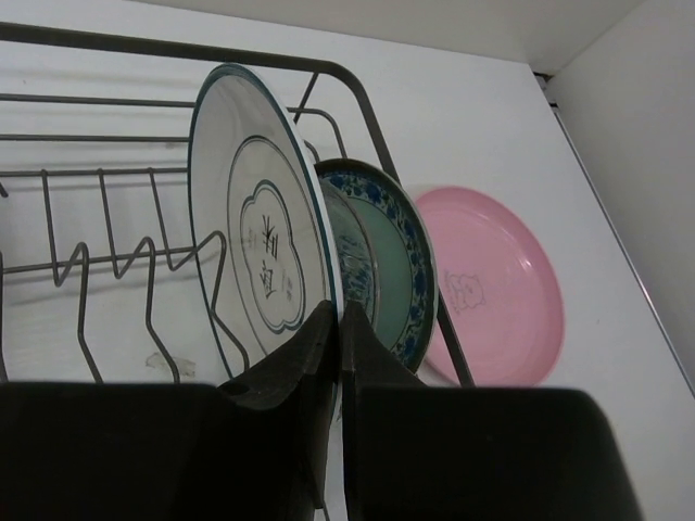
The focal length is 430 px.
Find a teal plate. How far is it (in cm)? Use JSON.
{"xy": [392, 221], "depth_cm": 22.4}
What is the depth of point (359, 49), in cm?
46.8
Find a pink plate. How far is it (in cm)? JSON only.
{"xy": [497, 282], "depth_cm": 42.2}
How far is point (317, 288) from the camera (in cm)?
16.7
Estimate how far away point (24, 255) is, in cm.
25.6
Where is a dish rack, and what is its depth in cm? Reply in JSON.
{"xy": [90, 42], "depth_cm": 20.6}
